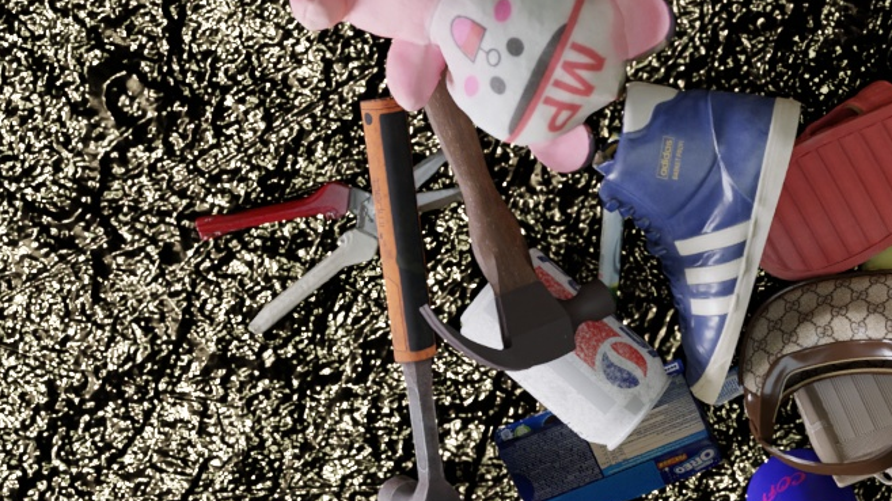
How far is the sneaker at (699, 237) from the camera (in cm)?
83.3
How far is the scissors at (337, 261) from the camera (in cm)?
87.1
